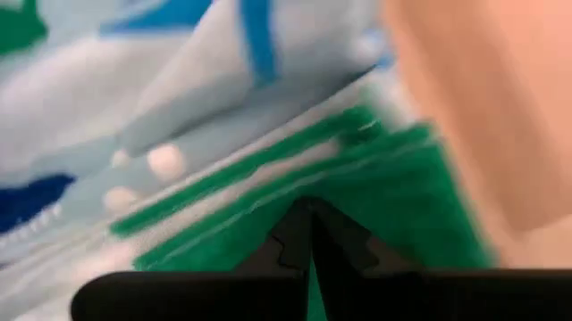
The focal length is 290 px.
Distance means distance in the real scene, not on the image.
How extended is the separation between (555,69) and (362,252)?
0.124 meters

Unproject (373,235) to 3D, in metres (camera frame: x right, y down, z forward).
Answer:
(0.022, 0.019, 0.073)

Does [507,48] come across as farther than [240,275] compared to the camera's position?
Yes

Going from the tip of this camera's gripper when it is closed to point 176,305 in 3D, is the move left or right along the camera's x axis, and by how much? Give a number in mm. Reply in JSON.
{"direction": "left", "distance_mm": 24}

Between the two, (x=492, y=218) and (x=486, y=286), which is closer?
(x=486, y=286)

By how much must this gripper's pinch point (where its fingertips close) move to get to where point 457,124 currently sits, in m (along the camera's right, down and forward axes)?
(0.062, -0.034, 0.014)

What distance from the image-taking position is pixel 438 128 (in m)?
0.124

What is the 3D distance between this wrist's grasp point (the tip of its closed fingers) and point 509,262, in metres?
0.089

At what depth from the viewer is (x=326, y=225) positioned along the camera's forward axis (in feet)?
0.262

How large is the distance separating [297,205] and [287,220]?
0.041 ft

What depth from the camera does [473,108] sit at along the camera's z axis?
122 mm

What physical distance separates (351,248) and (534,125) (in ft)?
0.361

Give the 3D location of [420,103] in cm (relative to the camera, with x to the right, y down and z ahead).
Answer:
(5.8, -2.5, 12.4)

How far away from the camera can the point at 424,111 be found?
0.407 ft

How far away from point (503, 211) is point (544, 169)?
24mm

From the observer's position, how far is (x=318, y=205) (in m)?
0.095

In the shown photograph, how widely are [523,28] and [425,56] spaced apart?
41 millimetres

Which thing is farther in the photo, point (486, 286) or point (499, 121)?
point (499, 121)

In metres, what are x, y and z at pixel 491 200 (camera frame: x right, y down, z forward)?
(0.087, 0.016, 0.122)

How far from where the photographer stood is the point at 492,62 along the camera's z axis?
0.121m

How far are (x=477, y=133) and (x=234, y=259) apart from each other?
11.9cm

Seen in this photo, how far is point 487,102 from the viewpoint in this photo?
12.2cm

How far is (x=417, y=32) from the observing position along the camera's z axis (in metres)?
0.124

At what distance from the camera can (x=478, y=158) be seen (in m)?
0.122

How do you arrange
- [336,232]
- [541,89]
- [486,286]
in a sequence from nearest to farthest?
[486,286], [336,232], [541,89]

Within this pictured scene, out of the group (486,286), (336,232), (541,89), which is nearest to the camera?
(486,286)
